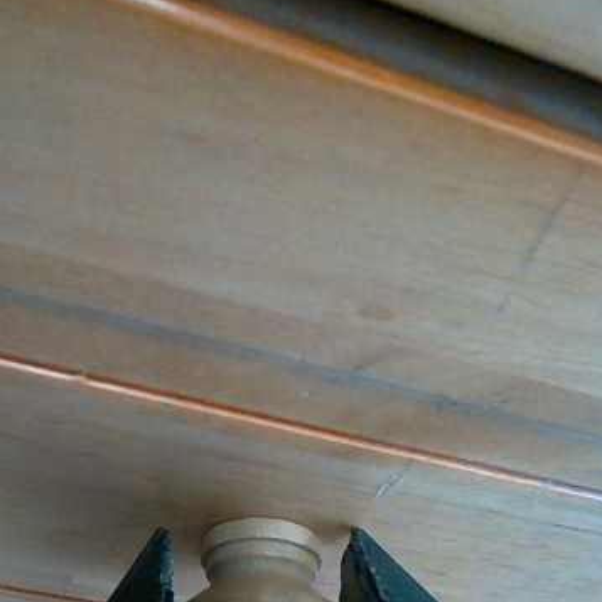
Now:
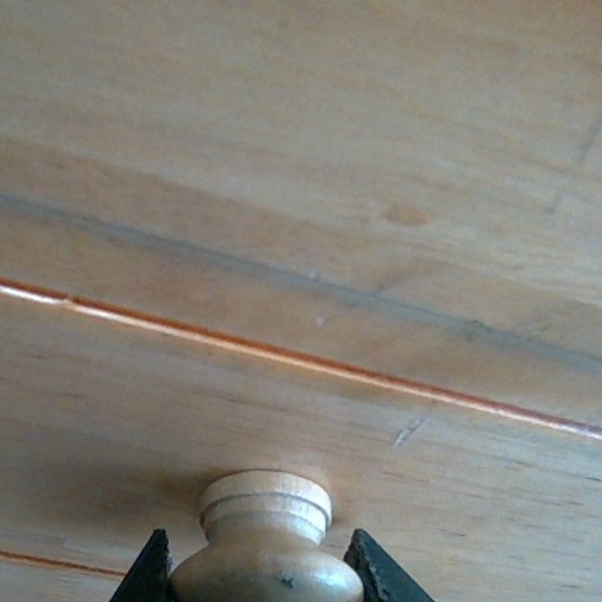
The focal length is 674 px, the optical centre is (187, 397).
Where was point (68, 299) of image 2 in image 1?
[81, 375]
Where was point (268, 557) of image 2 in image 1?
[261, 600]
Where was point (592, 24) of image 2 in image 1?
[522, 173]
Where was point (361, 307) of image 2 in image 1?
[341, 384]
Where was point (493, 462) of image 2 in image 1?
[466, 512]
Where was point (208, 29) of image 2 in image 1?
[204, 174]
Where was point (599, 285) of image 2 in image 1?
[548, 367]
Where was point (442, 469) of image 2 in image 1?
[420, 517]
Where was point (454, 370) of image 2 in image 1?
[425, 435]
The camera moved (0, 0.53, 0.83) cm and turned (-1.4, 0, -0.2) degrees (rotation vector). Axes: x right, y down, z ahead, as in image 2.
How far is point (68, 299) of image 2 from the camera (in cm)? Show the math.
Match in image 1: (81, 375)
Lens distortion: small
Corrected for the turn = (81, 375) rotated by (1.4, 0, 0.2) degrees = (81, 358)
Parallax in y = 358 - 299 = 59 px
Pixels from centre = 358 - 397 = -39 px
Depth = (focal length * move down - pixels from centre * move ahead) / parallax = (674 * 0.53 - (-39) * 0.83) / 59 = (357.22 - (-32.37)) / 59 = 389.59 / 59 = 6.6 cm
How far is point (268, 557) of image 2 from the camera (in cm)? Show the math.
Match in image 1: (261, 600)
Lens distortion: small
Corrected for the turn = (261, 600) rotated by (1.4, 0, 0.2) degrees = (260, 582)
Parallax in y = 582 - 557 = 25 px
Pixels from centre = 582 - 397 = 185 px
Depth = (focal length * move down - pixels from centre * move ahead) / parallax = (674 * 0.53 - 185 * 0.83) / 25 = (357.22 - 153.55) / 25 = 203.67 / 25 = 8.1 cm
